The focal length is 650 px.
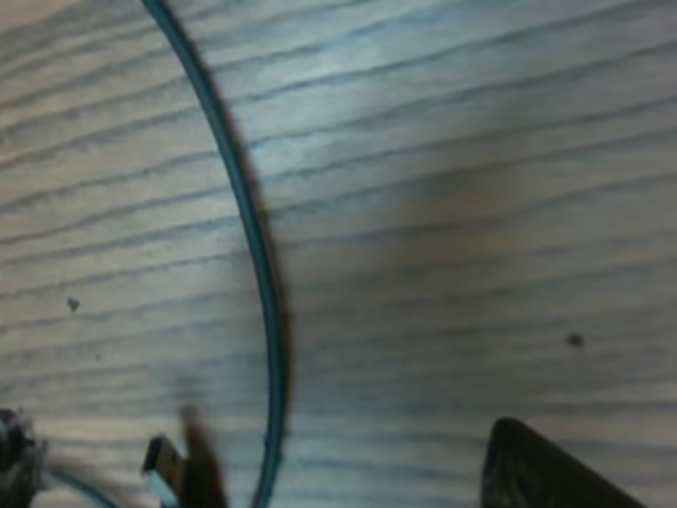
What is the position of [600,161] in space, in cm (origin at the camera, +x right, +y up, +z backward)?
(6.0, 2.2, -15.7)

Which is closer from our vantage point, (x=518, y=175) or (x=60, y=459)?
(x=518, y=175)

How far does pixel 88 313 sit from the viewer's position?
17.7 cm

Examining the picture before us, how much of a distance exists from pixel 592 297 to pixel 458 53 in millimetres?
66

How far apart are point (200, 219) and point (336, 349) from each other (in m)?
0.05

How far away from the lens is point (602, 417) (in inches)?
6.64

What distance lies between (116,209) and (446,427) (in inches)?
4.08

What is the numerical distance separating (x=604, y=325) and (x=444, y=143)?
0.06 meters

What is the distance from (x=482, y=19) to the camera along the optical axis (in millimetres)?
153

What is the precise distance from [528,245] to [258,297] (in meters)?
0.07

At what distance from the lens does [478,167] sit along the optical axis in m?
0.16

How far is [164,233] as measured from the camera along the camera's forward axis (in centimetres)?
17.0

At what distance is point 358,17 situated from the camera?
0.510 ft

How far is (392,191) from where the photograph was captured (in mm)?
163

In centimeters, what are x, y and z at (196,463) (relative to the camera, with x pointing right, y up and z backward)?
(-4.0, -5.8, -18.2)

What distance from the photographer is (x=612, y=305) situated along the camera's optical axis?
6.43 inches

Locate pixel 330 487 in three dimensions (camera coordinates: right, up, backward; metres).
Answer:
(-0.003, -0.062, -0.179)

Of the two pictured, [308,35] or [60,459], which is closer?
[308,35]

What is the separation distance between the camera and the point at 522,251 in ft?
0.53

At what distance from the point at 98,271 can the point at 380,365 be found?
80mm
